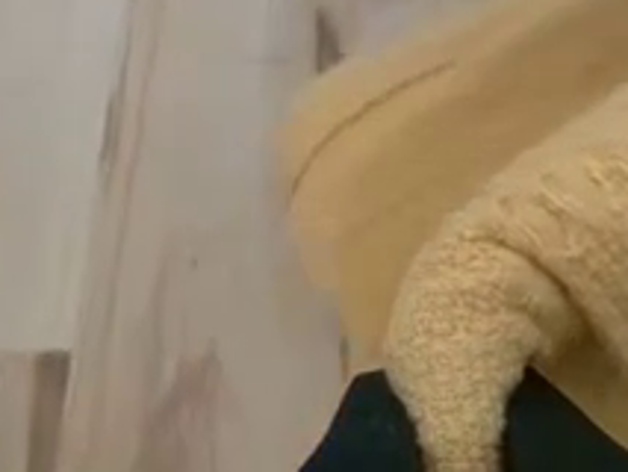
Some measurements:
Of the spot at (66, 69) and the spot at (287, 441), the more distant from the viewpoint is the spot at (66, 69).
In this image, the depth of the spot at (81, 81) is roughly 26.6 cm.
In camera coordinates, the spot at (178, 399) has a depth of 22.6 cm.
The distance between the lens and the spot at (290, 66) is 25.1 cm.
